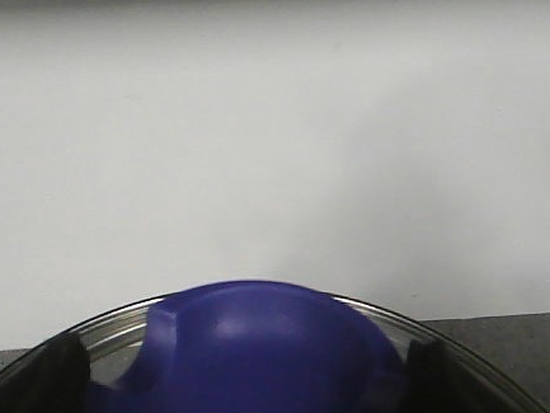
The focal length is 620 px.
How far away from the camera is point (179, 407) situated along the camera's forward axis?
0.122 m

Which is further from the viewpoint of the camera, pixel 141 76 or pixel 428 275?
pixel 428 275

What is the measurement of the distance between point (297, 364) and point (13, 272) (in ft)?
1.197

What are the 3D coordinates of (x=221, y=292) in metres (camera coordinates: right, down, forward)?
(-0.012, 0.019, 0.138)

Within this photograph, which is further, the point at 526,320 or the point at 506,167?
the point at 526,320

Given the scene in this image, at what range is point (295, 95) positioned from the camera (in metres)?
0.390

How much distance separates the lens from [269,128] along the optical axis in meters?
0.400

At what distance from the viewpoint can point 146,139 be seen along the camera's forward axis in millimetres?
396

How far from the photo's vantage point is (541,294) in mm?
498

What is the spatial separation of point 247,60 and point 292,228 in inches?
5.03

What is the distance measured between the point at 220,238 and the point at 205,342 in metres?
0.311

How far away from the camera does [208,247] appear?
446 millimetres

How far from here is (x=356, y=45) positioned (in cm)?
37.7

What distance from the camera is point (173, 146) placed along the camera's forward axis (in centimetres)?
40.0

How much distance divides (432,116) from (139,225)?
209 mm

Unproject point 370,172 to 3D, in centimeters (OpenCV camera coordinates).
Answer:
(6.4, -2.3, 42.5)

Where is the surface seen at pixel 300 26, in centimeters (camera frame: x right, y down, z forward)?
(1.5, -10.6, 36.8)

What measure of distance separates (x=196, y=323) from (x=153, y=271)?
0.328m

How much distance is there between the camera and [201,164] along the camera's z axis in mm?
409

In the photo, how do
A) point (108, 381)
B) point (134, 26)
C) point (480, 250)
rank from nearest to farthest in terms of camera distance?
point (108, 381), point (134, 26), point (480, 250)

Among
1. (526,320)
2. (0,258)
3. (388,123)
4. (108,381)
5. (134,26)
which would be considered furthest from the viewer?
(526,320)

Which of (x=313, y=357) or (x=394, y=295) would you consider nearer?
(x=313, y=357)
